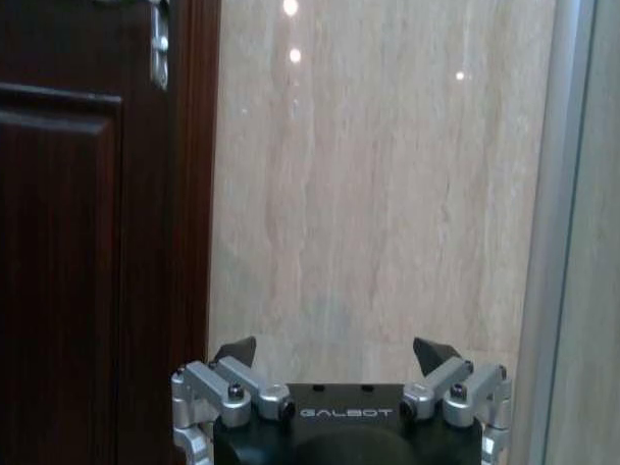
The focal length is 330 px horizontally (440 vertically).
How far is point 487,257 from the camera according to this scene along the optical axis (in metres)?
0.51

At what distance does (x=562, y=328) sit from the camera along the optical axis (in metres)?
0.49

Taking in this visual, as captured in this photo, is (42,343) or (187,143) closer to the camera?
(187,143)

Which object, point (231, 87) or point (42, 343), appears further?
point (42, 343)

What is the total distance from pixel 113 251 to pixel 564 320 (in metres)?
0.75

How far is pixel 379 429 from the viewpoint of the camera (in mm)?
117

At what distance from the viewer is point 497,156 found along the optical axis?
502 mm

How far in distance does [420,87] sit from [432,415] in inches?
17.37

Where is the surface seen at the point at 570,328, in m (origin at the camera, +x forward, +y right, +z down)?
(0.509, 0.415, 0.115)

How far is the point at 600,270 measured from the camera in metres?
0.52

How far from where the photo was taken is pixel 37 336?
1.969ft

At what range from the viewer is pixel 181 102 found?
0.47 meters

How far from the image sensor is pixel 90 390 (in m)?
0.61

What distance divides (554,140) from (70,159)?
79.0cm

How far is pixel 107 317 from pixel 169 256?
21.8 cm

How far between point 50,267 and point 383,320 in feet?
1.92

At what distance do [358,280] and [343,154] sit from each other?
0.480ft

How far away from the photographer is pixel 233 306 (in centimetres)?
50.2

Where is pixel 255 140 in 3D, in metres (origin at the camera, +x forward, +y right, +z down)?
(0.490, -0.081, -0.102)

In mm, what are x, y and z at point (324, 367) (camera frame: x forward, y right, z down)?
(513, 23, 159)
